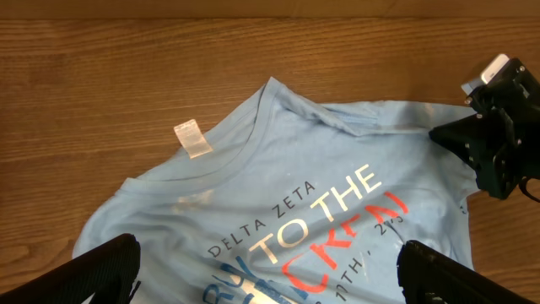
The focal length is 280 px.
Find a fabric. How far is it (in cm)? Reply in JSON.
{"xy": [274, 220], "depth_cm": 31.9}
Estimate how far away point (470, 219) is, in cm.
36.7
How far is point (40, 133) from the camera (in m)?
0.30
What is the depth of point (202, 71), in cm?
34.4
